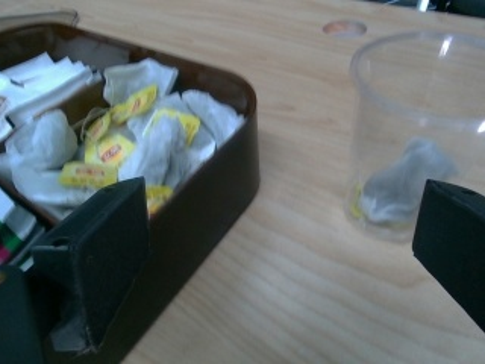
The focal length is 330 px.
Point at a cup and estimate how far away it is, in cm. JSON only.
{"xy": [447, 87], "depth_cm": 16.1}
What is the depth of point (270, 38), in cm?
37.0
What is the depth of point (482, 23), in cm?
36.0
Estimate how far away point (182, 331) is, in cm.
16.3
